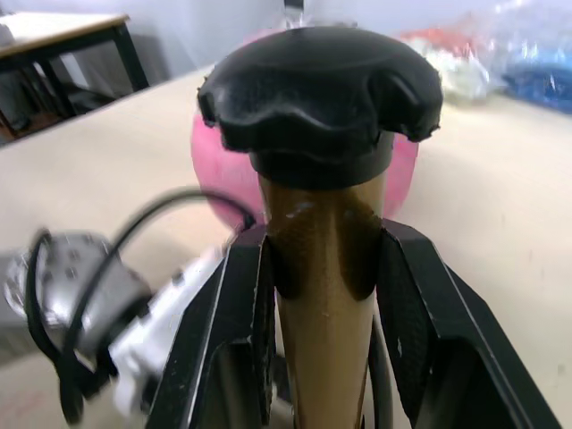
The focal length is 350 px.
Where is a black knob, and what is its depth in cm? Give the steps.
Position in the image: (323, 94)
Edges: (198, 96), (441, 100)
Apparent span = √((441 − 198)² + (100 − 96)²) = 243 px
Physical span ≈ 4.5 cm
Depth = focal length × physical span / apparent span = 350 × 4.5 / 243 = 6.5 cm
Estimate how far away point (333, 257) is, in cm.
7.8
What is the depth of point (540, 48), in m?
0.428
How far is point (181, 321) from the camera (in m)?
0.062
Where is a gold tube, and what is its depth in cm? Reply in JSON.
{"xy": [324, 232], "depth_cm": 7.4}
